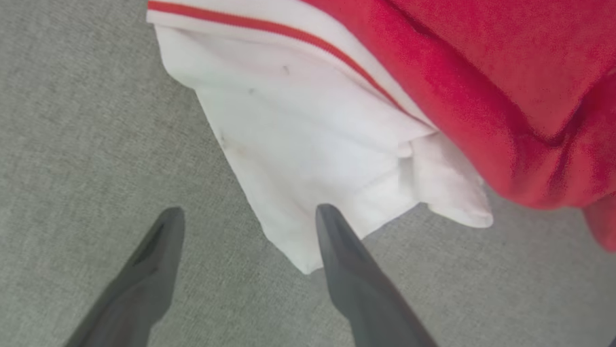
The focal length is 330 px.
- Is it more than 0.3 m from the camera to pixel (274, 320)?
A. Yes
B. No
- B. No
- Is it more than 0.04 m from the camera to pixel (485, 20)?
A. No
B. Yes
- B. Yes
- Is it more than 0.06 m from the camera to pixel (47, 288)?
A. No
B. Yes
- B. Yes
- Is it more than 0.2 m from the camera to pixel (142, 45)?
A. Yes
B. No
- B. No
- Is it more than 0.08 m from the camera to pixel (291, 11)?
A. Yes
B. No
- A. Yes
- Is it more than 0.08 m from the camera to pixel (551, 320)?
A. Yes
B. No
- A. Yes
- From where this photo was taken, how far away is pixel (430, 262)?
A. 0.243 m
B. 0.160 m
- B. 0.160 m
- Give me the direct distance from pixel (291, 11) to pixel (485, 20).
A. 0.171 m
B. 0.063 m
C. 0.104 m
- B. 0.063 m
